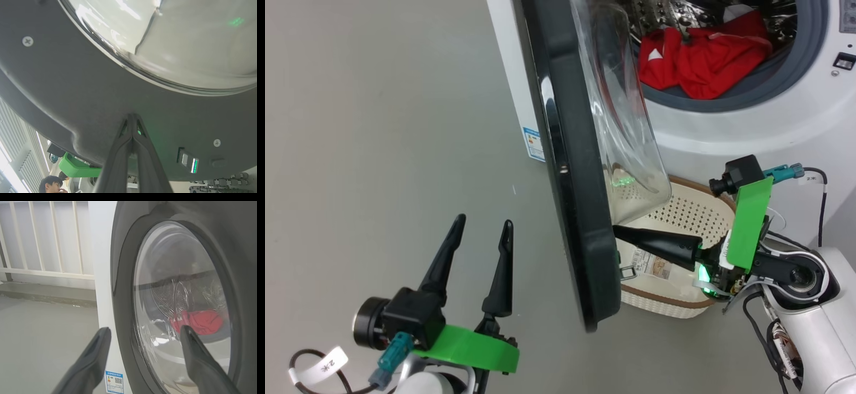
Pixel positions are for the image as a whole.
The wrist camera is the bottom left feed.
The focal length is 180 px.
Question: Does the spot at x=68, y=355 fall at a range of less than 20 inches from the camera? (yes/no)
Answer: No

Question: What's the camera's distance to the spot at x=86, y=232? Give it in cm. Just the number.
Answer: 151.9

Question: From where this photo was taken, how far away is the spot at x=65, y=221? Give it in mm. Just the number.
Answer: 1543

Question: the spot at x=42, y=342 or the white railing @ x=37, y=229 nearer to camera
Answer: spot at x=42, y=342

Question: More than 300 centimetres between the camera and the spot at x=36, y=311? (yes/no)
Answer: No

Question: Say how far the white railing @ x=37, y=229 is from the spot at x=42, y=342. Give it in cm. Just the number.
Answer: 104.2

